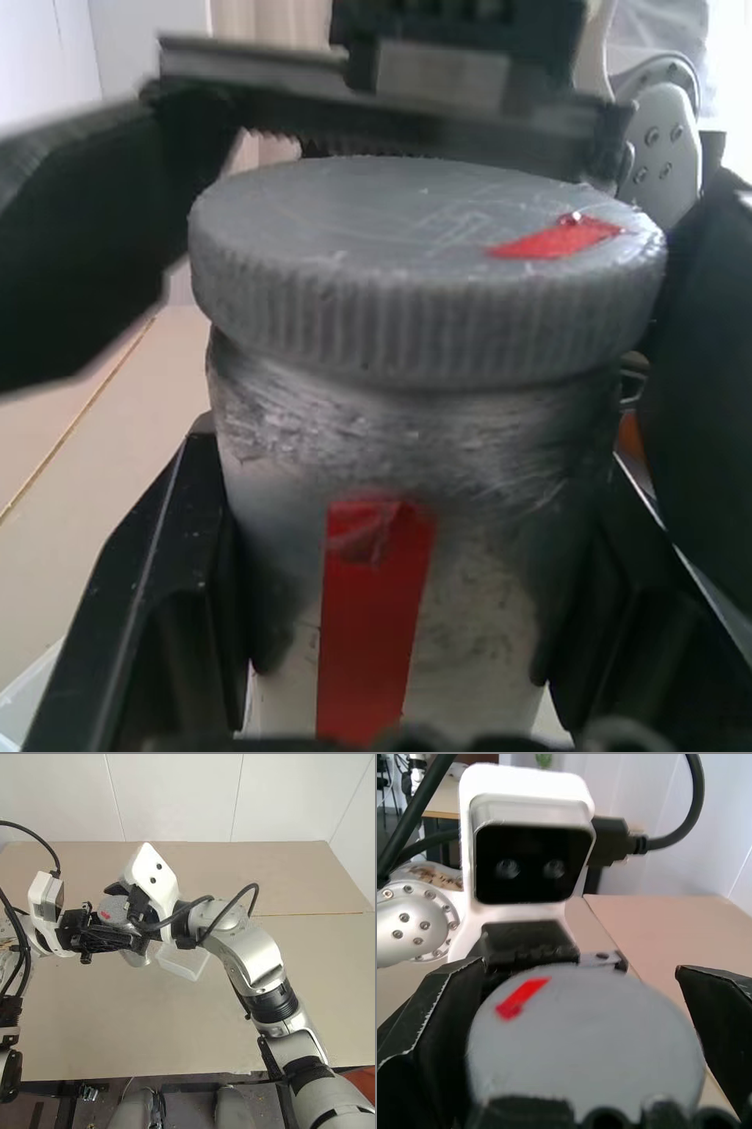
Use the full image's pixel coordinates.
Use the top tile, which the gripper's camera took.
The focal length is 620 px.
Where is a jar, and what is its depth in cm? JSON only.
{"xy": [419, 520], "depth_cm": 5.6}
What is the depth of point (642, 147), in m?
0.218
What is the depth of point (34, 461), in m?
0.461
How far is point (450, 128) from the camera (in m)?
0.079
